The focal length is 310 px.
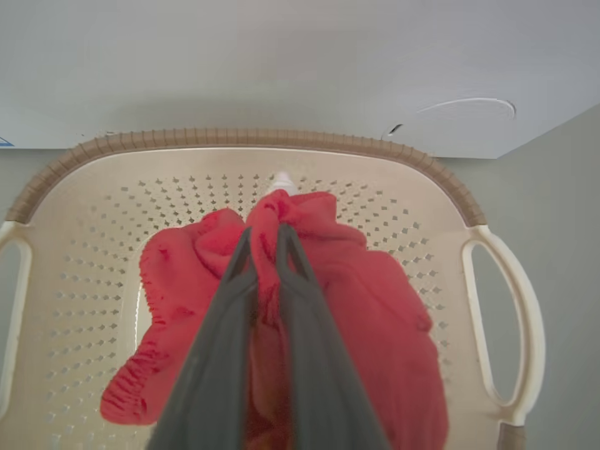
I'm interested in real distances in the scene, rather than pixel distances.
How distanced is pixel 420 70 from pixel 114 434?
0.35 m

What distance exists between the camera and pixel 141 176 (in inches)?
8.70

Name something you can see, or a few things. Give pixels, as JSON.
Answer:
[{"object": "small white tag", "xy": [282, 181]}]

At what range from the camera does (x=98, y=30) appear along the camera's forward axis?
0.16m

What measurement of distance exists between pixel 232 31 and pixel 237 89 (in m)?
0.05

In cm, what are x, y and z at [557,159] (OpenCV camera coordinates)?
(35.0, -9.0, 42.8)

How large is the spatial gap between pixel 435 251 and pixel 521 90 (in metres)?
0.14

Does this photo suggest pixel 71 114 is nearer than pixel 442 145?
Yes

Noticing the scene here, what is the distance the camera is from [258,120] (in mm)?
259

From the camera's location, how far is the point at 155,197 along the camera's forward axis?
251mm

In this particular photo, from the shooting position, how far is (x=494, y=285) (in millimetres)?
357

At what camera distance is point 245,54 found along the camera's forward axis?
7.39 inches

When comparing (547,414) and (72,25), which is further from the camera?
(547,414)

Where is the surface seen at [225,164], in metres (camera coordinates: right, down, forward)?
(-0.055, -0.045, 0.224)

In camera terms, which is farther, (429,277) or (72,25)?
(429,277)

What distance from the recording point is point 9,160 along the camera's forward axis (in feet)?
0.99

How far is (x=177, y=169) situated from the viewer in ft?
0.73

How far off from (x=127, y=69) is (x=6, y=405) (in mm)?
212
